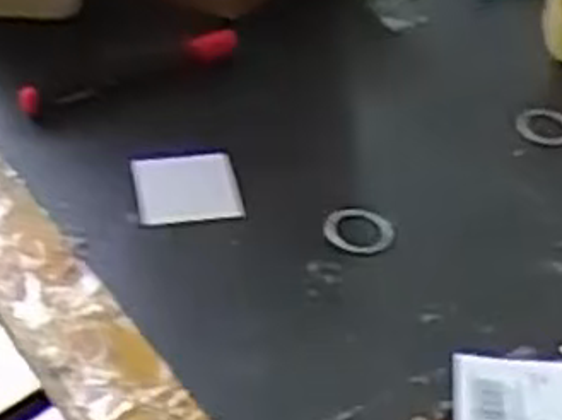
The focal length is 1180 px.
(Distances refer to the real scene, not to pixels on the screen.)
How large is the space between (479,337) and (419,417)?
0.06 meters

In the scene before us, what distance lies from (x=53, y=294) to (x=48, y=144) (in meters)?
0.14

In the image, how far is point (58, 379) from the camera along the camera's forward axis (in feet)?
1.74

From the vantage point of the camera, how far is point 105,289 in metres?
0.58

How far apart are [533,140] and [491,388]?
0.21m

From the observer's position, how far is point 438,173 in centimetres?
68.5

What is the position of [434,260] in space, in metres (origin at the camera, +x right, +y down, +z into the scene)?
(0.077, 0.025, 0.601)

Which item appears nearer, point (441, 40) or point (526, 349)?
point (526, 349)

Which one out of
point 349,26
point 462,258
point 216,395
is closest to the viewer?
point 216,395

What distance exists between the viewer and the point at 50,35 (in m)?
0.76

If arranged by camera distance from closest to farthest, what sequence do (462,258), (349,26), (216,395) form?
(216,395) < (462,258) < (349,26)

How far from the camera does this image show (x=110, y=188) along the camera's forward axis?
0.65 metres

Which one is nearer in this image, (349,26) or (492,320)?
(492,320)

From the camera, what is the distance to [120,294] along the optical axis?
0.59m

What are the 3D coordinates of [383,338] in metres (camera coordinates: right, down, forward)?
(0.048, 0.060, 0.558)

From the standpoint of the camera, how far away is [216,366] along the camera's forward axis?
540 millimetres

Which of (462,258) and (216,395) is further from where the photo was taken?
(462,258)

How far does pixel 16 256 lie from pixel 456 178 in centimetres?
25.2

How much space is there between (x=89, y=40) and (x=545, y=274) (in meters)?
0.34

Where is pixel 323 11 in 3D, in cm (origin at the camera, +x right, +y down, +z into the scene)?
(2.9, -13.5, 80.2)

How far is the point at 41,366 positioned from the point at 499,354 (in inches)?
8.35

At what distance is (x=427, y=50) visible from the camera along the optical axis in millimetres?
813

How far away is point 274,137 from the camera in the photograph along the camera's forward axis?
74.8 cm
